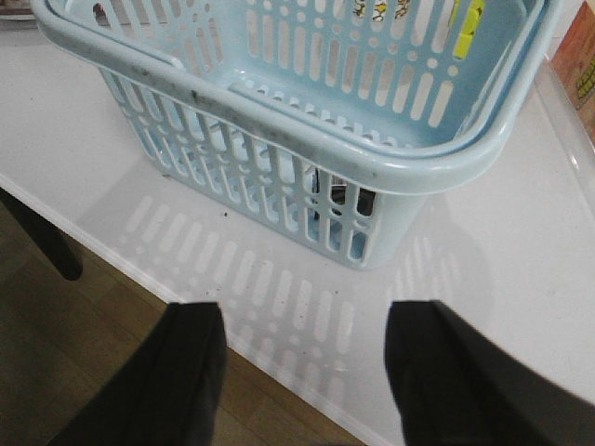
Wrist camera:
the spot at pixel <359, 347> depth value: 36.1 cm
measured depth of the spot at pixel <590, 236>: 41.7 cm
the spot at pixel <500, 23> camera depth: 34.2 cm
